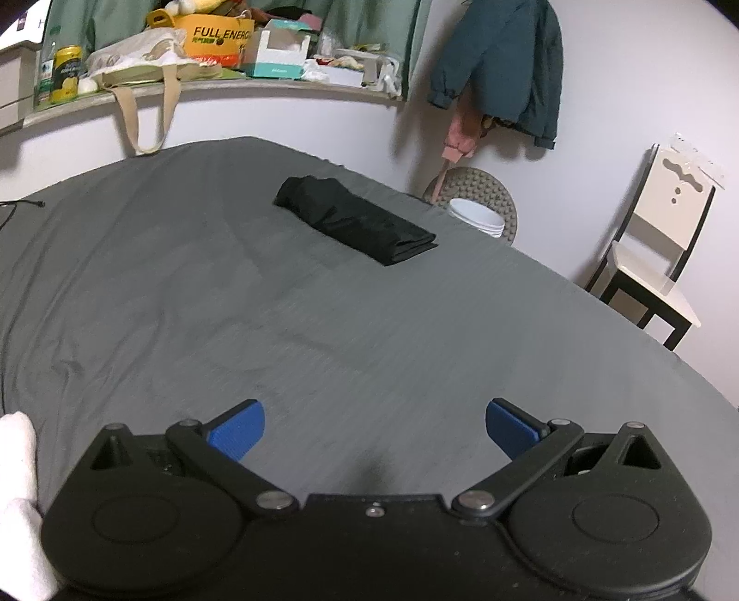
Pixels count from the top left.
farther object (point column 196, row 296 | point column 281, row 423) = point column 196, row 296
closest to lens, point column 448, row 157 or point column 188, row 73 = point column 188, row 73
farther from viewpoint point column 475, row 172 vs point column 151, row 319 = point column 475, row 172
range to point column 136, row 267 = 11.6 inches
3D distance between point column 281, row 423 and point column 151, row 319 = 6.0 inches
